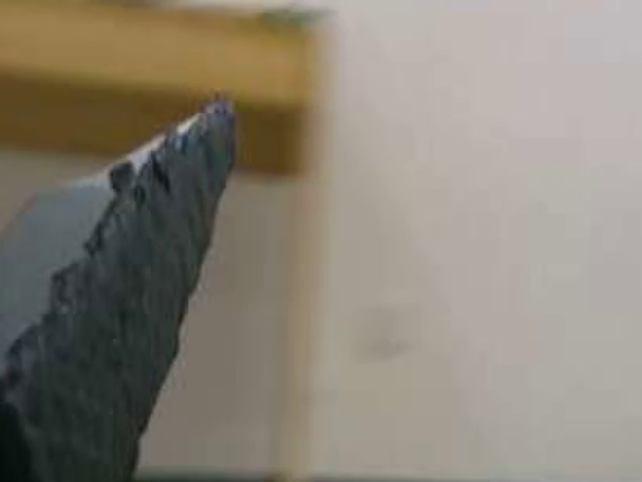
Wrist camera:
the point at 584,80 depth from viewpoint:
1.8 meters
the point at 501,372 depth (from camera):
1.9 meters
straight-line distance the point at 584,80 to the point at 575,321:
0.5 meters
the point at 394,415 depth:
1.8 meters
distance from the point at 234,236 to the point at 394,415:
0.5 meters
